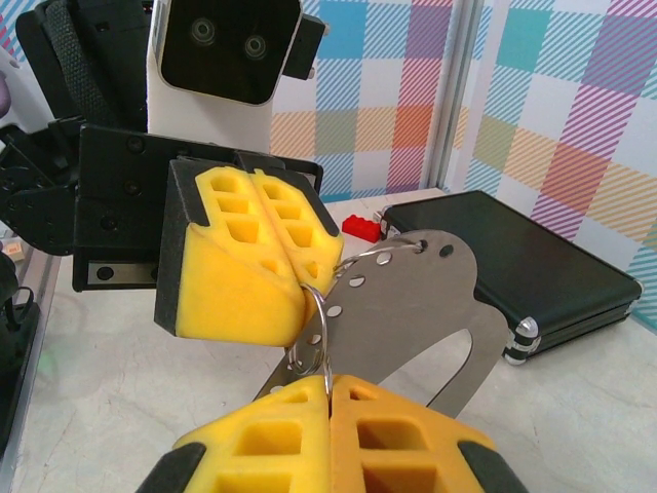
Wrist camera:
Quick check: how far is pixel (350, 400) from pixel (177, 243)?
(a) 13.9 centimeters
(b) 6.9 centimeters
b
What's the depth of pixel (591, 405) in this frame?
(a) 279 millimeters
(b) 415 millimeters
b
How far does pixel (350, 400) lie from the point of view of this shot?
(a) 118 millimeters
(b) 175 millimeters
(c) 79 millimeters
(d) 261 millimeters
c
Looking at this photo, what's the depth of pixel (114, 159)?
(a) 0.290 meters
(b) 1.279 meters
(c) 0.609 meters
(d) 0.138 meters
d
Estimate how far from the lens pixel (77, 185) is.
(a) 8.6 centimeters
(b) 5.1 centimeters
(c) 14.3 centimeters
c
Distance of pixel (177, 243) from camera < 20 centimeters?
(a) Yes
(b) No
a
